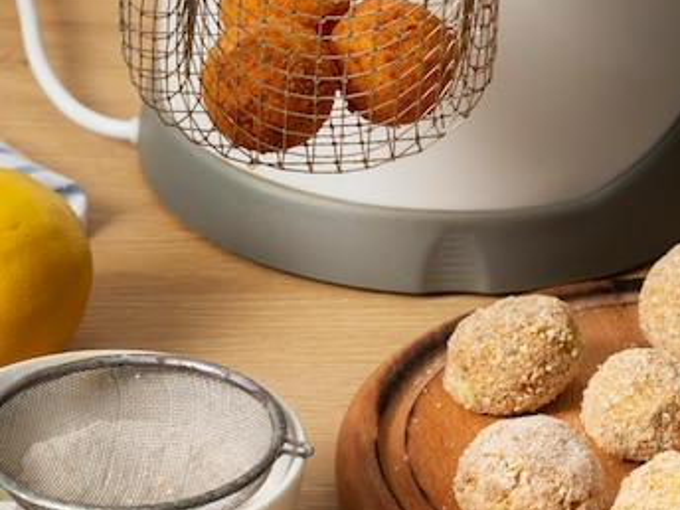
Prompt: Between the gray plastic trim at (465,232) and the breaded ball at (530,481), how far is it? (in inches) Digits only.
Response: 5.7

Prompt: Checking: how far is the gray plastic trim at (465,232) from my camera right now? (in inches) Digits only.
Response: 39.6

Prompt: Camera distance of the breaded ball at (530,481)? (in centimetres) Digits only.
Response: 88.0

